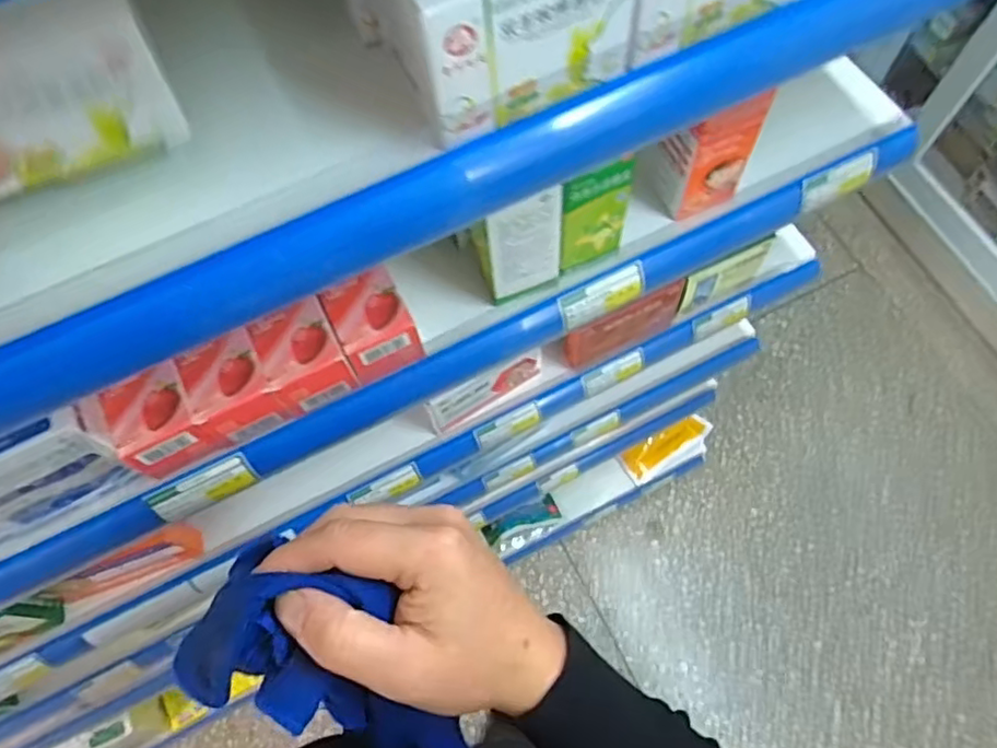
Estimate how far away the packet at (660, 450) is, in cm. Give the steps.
Endpoints: (626, 472), (707, 419)
Real size ≈ 17.5 cm
Apparent size = √((707 − 626)² + (472 − 419)²) = 97 px
Focal length ≈ 680 px
Depth = focal length × real size / apparent size = 680 × 17.5 / 97 = 122.7 cm
